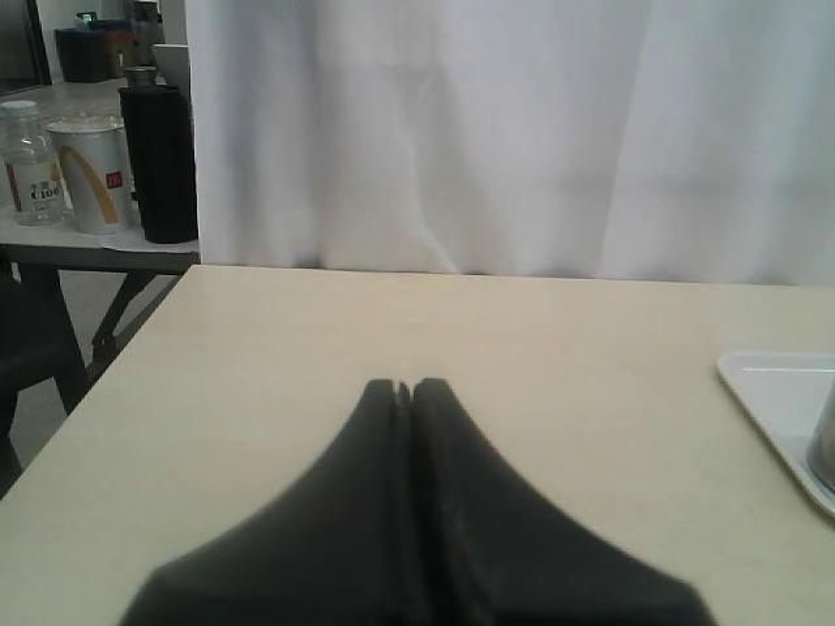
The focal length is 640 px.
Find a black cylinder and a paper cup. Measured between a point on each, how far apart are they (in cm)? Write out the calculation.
Black cylinder: at (154, 110), depth ~ 70.6 cm
Paper cup: at (88, 150), depth ~ 73.7 cm
Offset across the image ~ 9.5 cm
Depth offset = 73.7 - 70.6 = 3.1 cm
Distance = sqrt(offset across the image**2 + depth offset**2) = sqrt(9.5**2 + 3.1**2) = 10.0 cm
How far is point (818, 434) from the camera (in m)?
0.425
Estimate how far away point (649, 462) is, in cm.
42.8
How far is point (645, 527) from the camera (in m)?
0.378
